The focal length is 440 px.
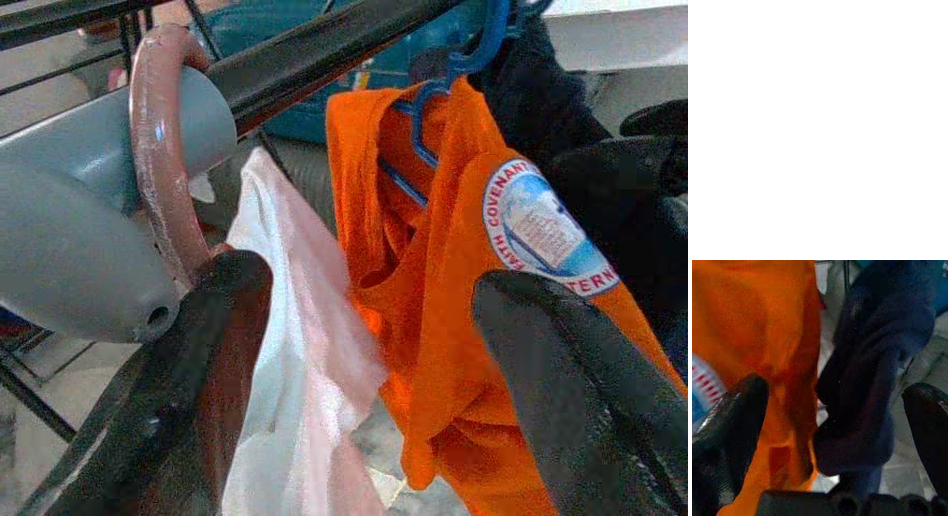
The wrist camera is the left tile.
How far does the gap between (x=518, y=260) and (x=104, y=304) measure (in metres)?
0.19

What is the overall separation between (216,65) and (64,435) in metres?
0.65

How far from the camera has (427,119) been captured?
283 mm

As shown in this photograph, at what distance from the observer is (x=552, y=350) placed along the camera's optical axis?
2.82 inches

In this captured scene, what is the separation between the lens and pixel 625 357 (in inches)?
2.50

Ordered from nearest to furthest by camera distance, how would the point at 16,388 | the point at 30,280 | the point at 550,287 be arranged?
the point at 30,280 < the point at 550,287 < the point at 16,388

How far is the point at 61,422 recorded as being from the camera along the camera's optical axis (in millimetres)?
578

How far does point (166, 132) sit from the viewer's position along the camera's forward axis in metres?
0.07

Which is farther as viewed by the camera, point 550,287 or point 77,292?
point 550,287

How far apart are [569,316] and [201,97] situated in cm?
8.2

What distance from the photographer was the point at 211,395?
64mm

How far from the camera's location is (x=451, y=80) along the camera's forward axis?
0.814 ft

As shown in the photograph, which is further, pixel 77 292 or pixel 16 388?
pixel 16 388

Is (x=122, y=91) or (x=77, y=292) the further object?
(x=122, y=91)

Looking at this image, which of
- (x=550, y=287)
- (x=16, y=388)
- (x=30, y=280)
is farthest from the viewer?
(x=16, y=388)

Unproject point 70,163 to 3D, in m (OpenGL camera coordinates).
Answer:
(-0.042, 0.015, -0.066)

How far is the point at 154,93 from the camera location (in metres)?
0.08

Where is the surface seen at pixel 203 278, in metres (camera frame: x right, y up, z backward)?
(-0.026, -0.003, -0.079)

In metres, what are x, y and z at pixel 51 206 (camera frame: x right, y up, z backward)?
(-0.042, 0.007, -0.061)

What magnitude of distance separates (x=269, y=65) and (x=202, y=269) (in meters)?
0.06

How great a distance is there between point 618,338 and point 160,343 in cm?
6.9

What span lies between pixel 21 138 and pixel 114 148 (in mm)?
13

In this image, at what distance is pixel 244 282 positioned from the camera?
8.3 cm
